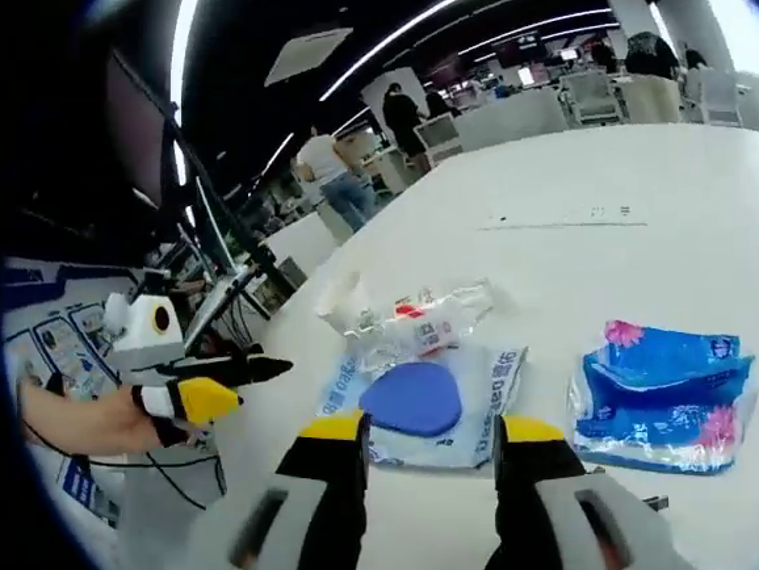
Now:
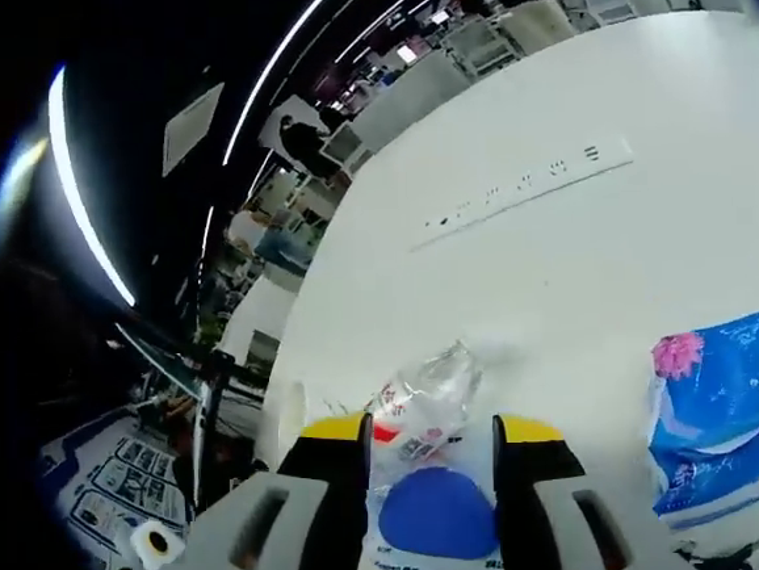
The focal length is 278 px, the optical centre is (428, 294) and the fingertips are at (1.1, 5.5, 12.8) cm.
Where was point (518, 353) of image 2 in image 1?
[516, 309]
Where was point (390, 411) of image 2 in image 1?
[424, 300]
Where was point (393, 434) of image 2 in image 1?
[419, 313]
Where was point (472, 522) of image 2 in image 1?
[441, 407]
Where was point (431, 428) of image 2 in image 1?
[446, 322]
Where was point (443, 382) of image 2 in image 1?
[466, 297]
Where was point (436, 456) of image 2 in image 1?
[433, 354]
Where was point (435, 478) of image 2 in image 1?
[427, 371]
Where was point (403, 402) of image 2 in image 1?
[436, 298]
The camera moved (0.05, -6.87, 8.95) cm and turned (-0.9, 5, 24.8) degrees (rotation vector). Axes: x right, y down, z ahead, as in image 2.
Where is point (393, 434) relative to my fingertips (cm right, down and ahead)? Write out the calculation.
Match in image 1: (419, 313)
Lens distortion: too large to triangulate
Estimated depth ≈ 16.2 cm
Right of the camera ≈ -2.3 cm
Down from the camera ≈ 9.0 cm
From the fingertips = (right, down, depth) - fingertips = (-2.3, 9.0, 16.2) - (1.1, 5.5, 12.8) = (-3.4, 3.5, 3.4) cm
Would the fingertips close on that exact spot? no
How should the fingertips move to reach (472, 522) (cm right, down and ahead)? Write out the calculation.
Match in image 1: (441, 407)
Lens distortion: too large to triangulate
Estimated depth ≈ 13.5 cm
Right of the camera ≈ 2.8 cm
Down from the camera ≈ 15.0 cm
From the fingertips = (right, down, depth) - fingertips = (2.8, 15.0, 13.5) - (1.1, 5.5, 12.8) = (1.7, 9.5, 0.7) cm
Would the fingertips close on that exact spot? no
